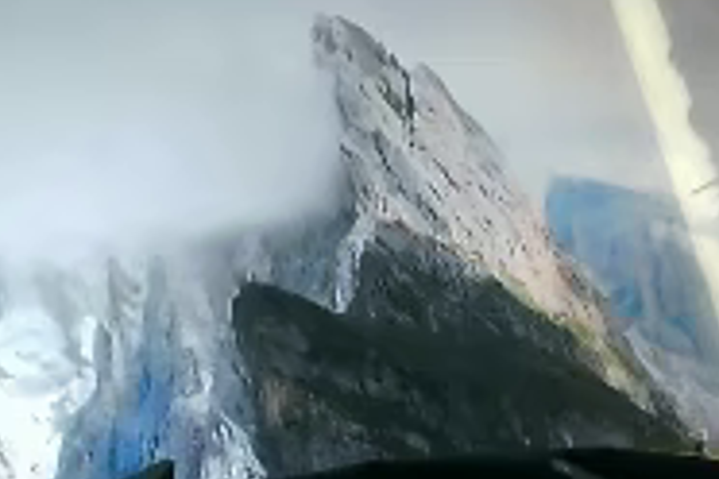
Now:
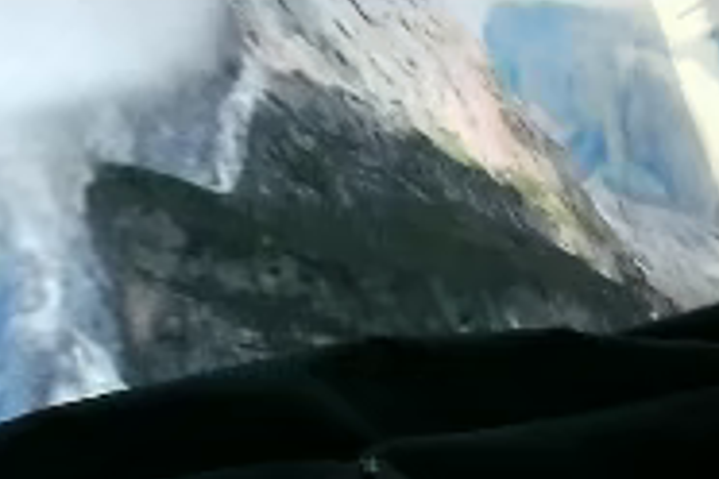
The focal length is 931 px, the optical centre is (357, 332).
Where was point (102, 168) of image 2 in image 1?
[247, 286]
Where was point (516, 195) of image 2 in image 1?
[569, 335]
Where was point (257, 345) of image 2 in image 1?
[363, 437]
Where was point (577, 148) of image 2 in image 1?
[620, 302]
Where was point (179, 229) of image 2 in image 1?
[304, 339]
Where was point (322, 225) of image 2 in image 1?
[416, 345]
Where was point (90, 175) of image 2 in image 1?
[238, 291]
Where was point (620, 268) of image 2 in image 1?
[654, 404]
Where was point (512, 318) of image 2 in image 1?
[567, 437]
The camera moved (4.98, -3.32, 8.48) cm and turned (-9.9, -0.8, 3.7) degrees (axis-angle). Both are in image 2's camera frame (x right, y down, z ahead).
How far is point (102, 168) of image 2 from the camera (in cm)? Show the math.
Same point in image 1: (247, 286)
Lens distortion: small
With the camera's turn undone = (247, 286) rotated by (9.9, 0.8, -3.7) degrees = (250, 129)
Shift in x = 250 - 102 = 148 px
Pixels from centre = 250 - 357 = -107 px
Depth = (focal length · move right - pixels from centre · move ahead) / shift = (931 · 4.98 - (-107) · 8.48) / 148 = (4636.38 - (-907.36)) / 148 = 5543.74 / 148 = 37.5 cm
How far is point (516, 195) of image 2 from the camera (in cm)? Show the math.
Same point in image 1: (569, 335)
Lens distortion: small
With the camera's turn undone = (569, 335) rotated by (9.9, 0.8, -3.7) degrees = (581, 158)
Shift in x = 581 - 516 = 65 px
Pixels from centre = 581 - 357 = 224 px
Depth = (focal length · move right - pixels from centre · move ahead) / shift = (931 · 4.98 - 224 · 8.48) / 65 = (4636.38 - 1899.52) / 65 = 2736.86 / 65 = 42.1 cm
